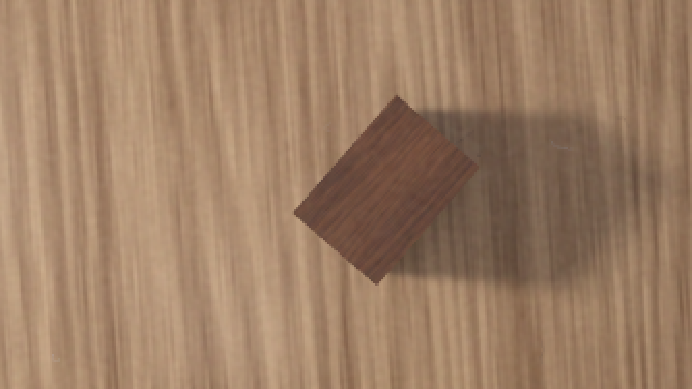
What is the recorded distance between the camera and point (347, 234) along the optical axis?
33.1cm

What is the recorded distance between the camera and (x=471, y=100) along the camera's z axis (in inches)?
14.90

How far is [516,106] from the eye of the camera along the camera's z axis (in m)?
0.376

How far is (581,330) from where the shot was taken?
0.372 meters

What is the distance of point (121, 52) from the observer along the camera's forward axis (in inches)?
15.61

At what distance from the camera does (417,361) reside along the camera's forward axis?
0.380 meters

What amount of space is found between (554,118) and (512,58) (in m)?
0.035

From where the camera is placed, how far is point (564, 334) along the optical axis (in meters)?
0.373

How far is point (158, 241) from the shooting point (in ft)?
1.292

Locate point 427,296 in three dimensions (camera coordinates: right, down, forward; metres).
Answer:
(0.040, 0.050, 0.380)

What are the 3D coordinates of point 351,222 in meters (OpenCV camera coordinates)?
(0.003, 0.012, 0.331)
